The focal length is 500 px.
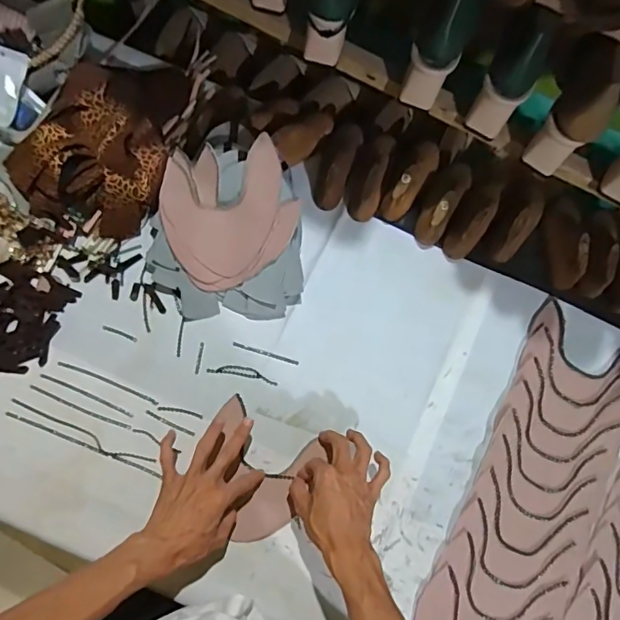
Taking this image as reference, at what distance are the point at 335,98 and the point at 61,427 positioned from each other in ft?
2.186

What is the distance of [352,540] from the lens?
49.9 centimetres

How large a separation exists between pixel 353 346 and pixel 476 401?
18.4 cm

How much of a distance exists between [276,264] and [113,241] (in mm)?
238

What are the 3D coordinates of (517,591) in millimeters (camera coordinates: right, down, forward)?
(263, 357, 600)

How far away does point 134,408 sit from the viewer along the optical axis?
2.119 ft

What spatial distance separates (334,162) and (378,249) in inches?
5.31

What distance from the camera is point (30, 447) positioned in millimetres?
620

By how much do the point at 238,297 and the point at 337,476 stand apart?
28.3 cm

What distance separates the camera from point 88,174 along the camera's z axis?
2.195ft

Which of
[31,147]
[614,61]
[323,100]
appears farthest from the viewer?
[323,100]

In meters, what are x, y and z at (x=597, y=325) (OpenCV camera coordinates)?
(0.407, 0.026, 0.728)

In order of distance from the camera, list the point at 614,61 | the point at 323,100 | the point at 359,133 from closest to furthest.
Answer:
the point at 614,61 → the point at 359,133 → the point at 323,100

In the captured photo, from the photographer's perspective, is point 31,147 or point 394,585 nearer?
point 394,585

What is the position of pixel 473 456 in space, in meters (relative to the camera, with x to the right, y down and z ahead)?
(0.220, 0.200, 0.661)

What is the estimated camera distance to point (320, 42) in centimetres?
65.6

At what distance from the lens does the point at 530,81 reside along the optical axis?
0.626 metres

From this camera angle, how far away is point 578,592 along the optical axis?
1.987 ft

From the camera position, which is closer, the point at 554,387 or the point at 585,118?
the point at 585,118

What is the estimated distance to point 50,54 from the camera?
2.398ft

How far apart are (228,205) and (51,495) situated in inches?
17.43

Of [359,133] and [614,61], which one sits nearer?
[614,61]

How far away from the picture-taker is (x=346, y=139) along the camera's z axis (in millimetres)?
767
